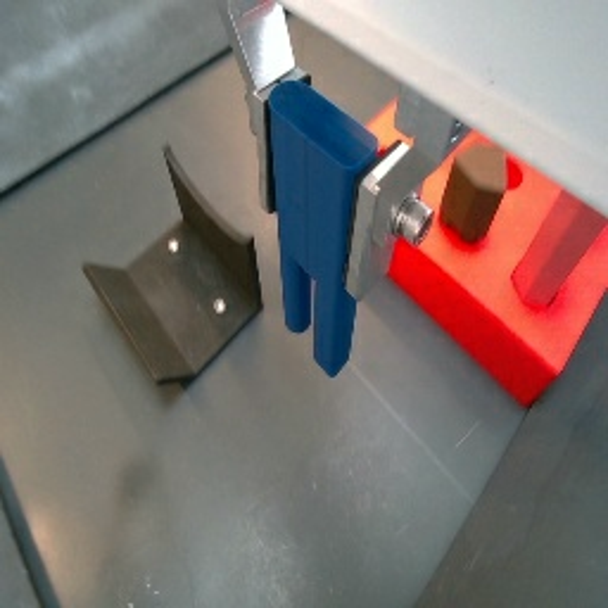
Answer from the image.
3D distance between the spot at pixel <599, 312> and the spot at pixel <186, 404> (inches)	14.0
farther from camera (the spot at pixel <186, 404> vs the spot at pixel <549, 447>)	spot at pixel <186, 404>
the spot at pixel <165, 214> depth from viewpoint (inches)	15.7
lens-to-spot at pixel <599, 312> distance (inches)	12.4
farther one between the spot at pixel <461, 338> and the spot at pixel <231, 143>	spot at pixel <231, 143>
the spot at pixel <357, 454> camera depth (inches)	11.4
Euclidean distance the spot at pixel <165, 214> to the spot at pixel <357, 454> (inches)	10.7
